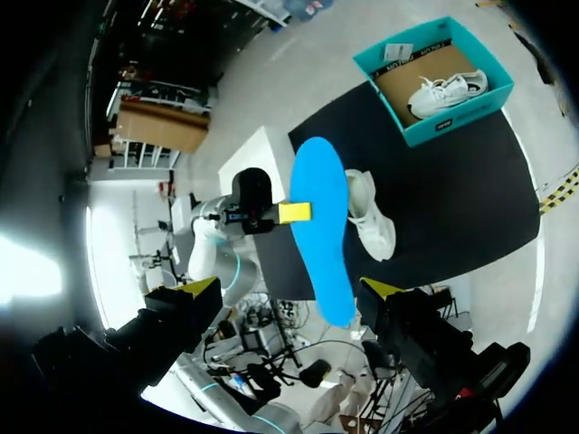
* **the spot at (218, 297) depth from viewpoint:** 9.6 centimetres
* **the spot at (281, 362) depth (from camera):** 182.7 centimetres
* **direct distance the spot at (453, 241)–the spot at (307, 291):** 59.2 centimetres
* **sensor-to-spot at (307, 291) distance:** 75.7 centimetres
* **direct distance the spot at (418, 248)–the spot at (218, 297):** 56.9 centimetres
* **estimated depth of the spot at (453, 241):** 39.5 centimetres
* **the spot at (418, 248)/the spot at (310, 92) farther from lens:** The spot at (310, 92)
